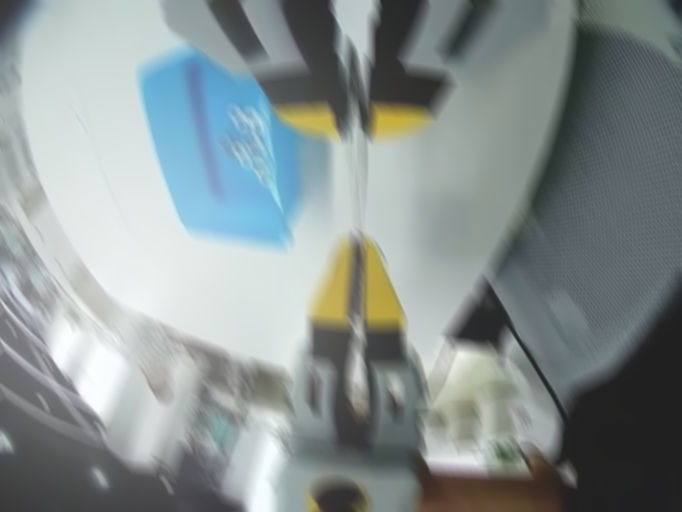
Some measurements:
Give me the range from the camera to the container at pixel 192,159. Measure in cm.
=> 21.1
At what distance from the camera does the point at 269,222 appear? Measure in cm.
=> 23.0
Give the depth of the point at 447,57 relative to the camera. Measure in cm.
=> 4.7
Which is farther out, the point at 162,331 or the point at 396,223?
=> point at 162,331
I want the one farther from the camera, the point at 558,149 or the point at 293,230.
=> point at 293,230
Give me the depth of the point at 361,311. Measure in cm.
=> 13.3
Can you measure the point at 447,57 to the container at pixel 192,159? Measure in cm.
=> 24.2
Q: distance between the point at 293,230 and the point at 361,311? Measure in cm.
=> 16.4
